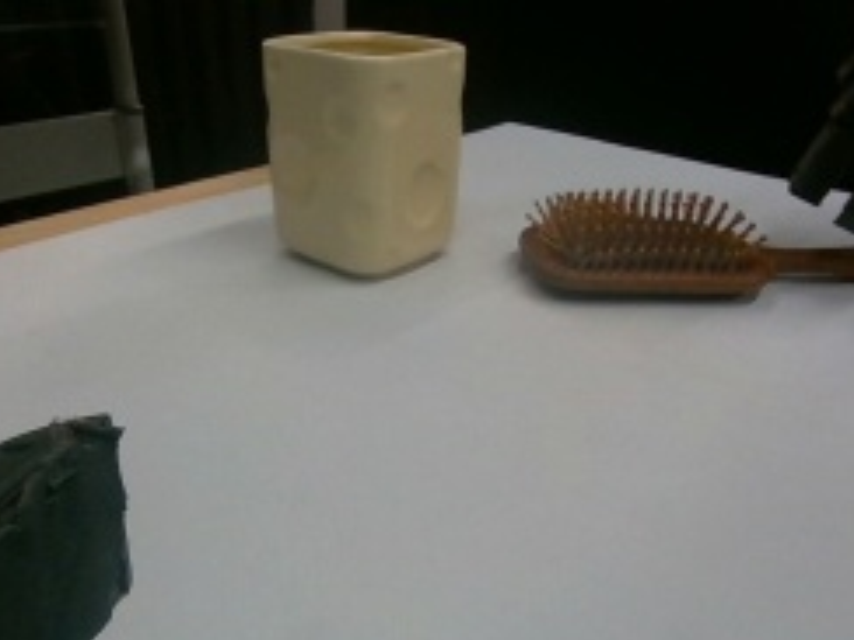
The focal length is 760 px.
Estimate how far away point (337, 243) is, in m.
0.395
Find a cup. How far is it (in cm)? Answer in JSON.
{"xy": [362, 85], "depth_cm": 34.5}
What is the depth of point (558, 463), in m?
0.275
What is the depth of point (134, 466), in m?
0.263
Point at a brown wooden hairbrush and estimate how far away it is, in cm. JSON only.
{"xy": [631, 239], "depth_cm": 39.9}
